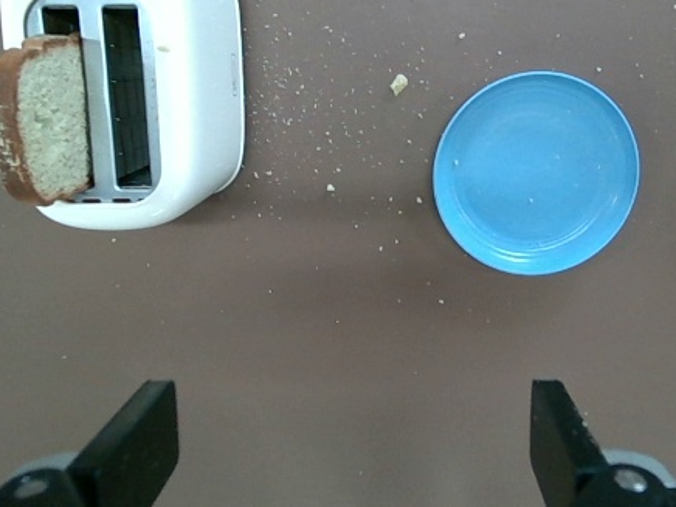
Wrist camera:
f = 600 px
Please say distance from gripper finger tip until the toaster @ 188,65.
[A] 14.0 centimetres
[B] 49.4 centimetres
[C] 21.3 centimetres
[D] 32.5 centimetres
D
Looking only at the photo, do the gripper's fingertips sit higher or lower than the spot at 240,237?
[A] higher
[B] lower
B
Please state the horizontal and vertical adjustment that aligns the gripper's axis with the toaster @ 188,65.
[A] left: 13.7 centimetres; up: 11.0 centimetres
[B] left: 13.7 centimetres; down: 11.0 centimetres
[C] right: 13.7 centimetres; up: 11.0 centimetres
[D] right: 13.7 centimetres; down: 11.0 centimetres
A
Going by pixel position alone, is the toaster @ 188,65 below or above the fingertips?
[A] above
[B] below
A
